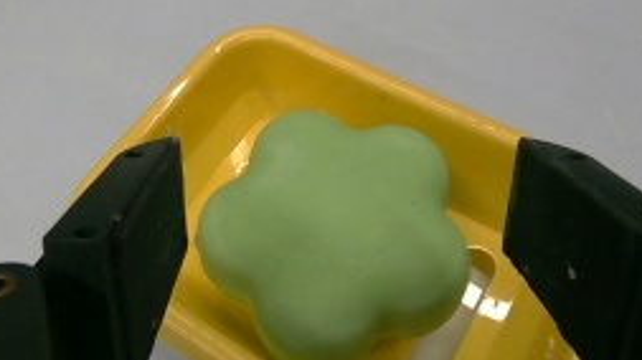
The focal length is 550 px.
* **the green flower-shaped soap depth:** 4.8 in
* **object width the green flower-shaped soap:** 2.4 in
